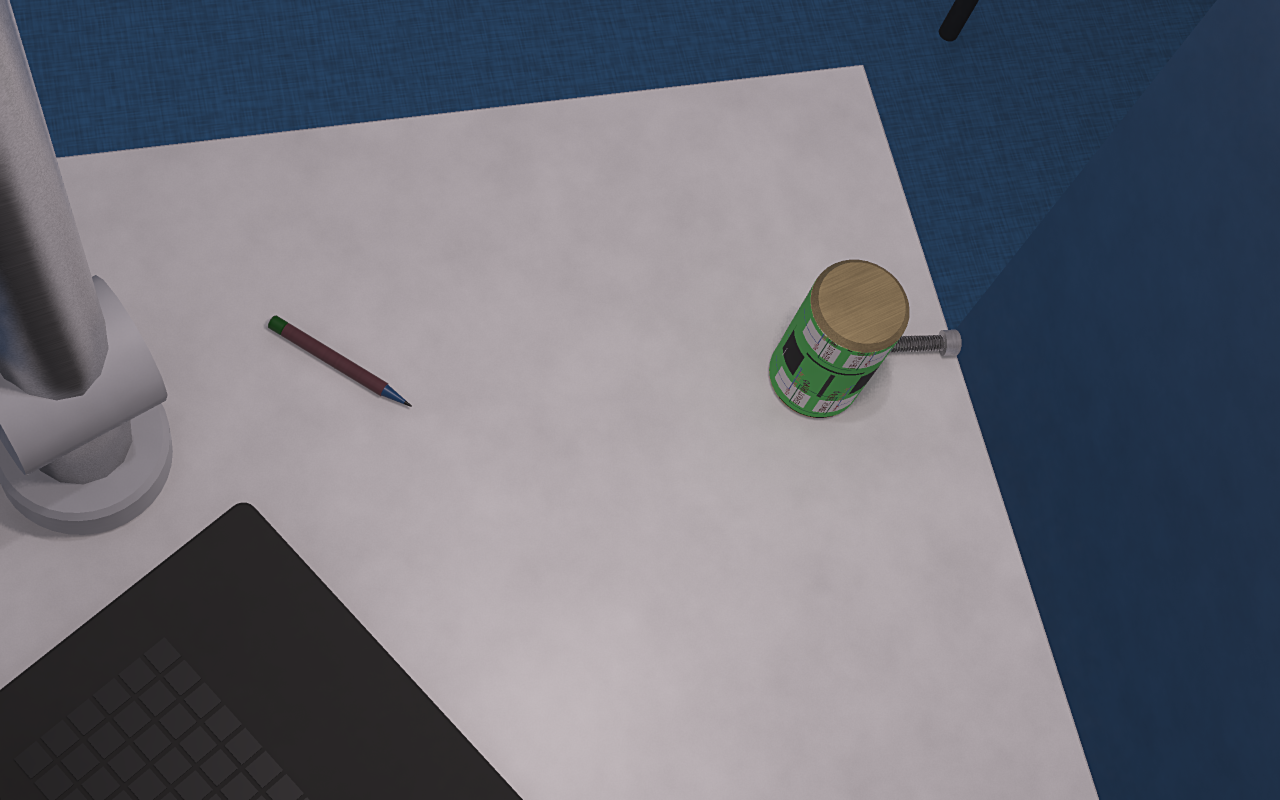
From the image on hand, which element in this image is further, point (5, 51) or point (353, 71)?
point (353, 71)

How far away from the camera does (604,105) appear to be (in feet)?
4.353

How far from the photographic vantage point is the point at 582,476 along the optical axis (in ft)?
3.977

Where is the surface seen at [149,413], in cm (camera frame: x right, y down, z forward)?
(-31.0, 0.9, 114.1)

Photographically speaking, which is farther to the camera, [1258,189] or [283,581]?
[1258,189]

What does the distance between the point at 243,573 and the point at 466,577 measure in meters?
0.142

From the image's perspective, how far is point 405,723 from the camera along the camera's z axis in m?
1.117

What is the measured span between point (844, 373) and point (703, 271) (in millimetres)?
156

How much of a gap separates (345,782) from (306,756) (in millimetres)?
29

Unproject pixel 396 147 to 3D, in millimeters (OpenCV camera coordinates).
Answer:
(-173, -180, 1284)

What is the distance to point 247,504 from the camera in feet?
3.784

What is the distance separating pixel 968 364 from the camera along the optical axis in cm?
199.8

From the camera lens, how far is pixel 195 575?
113.0cm

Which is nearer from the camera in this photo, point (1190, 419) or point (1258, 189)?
point (1258, 189)

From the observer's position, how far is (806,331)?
46.17 inches

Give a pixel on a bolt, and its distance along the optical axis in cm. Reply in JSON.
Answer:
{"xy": [931, 343], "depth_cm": 128.1}

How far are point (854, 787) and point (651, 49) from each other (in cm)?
147.6

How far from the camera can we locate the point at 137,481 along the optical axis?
1.123 meters
